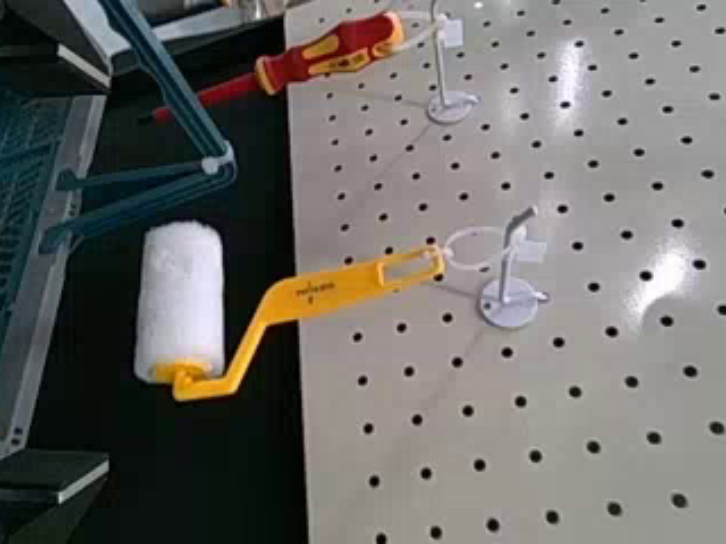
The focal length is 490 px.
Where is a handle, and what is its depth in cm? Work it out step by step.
Pixel: (361, 39)
Endpoints: (262, 83), (400, 25)
Size in the image = √((400 − 262)² + (83 − 25)²) = 150 px
True size ≈ 9.8 cm
Depth = focal length × true size / size in the image = 490 × 9.8 / 150 = 32.0 cm
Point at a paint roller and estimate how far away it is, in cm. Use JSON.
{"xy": [178, 359], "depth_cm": 23.0}
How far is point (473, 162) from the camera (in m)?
0.353
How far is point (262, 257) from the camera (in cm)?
38.7
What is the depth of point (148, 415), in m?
0.351
